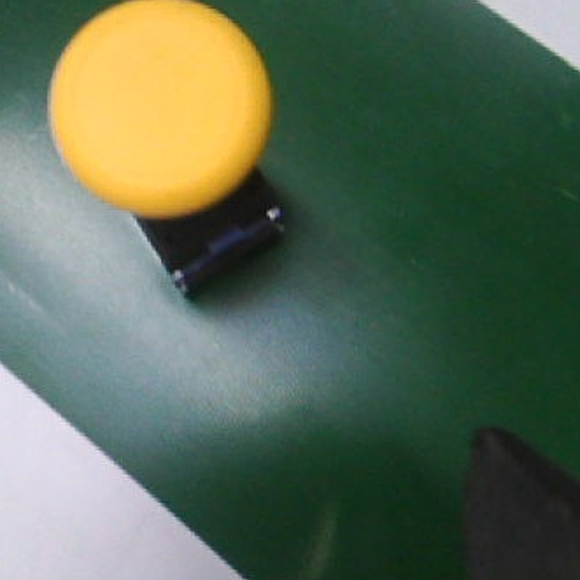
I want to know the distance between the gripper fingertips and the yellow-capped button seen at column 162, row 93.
My estimate: 5.6 cm.
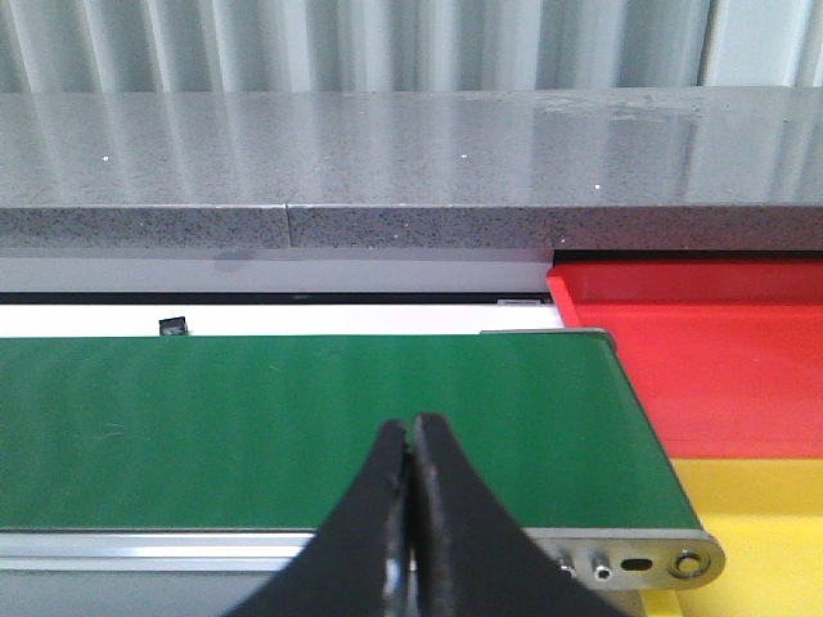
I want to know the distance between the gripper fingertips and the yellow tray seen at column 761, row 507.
My estimate: 29.3 cm.
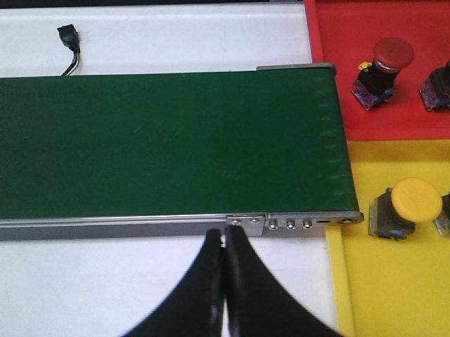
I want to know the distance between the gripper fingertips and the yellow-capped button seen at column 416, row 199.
My estimate: 22.1 cm.
